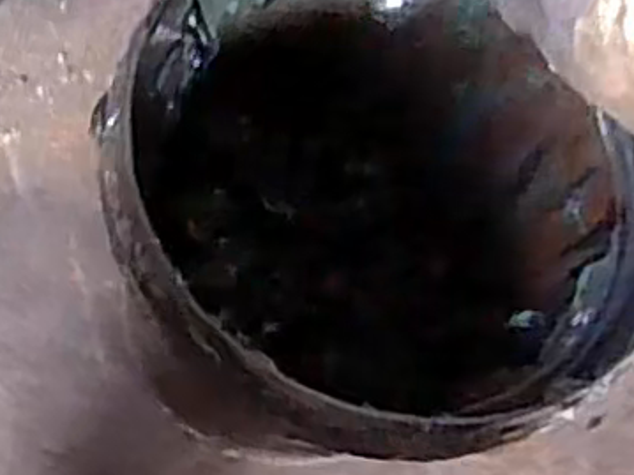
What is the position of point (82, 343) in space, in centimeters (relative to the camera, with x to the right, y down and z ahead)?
(-18.7, 8.6, 81.8)

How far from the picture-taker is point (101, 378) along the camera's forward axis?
81.9 centimetres

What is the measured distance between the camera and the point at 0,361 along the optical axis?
0.794m

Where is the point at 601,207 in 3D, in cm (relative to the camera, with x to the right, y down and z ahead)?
(16.2, -1.9, 65.9)

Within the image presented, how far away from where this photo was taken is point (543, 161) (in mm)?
704

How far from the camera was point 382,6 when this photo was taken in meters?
0.487

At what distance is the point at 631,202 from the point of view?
2.006 feet

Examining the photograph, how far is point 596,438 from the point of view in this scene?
2.889ft

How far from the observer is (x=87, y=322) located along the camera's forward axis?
2.702 feet

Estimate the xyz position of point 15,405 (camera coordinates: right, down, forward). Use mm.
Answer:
(-234, 132, 790)

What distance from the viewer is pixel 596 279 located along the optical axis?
623 mm

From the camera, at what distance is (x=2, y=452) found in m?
0.778
